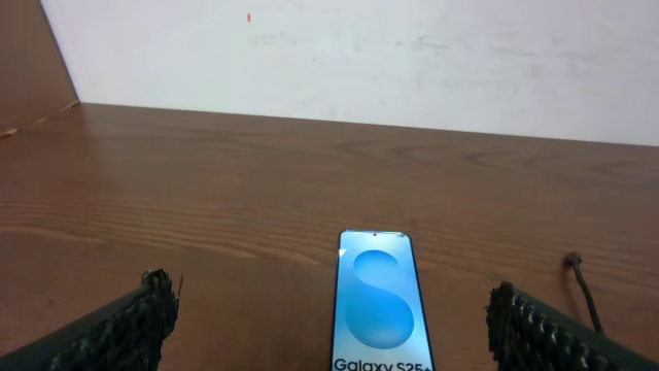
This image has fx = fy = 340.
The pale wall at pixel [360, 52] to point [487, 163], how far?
26.7 cm

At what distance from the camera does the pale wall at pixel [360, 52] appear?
54.5 cm

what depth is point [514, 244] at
35.8 cm

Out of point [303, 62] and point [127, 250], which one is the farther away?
point [303, 62]

